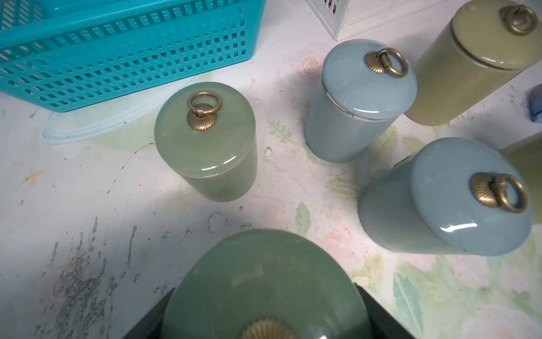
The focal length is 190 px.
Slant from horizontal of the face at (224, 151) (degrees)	21°
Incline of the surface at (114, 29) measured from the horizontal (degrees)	68°
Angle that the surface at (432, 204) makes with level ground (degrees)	23°
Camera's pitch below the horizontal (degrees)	68°
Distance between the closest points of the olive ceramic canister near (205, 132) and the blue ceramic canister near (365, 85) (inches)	2.4 inches
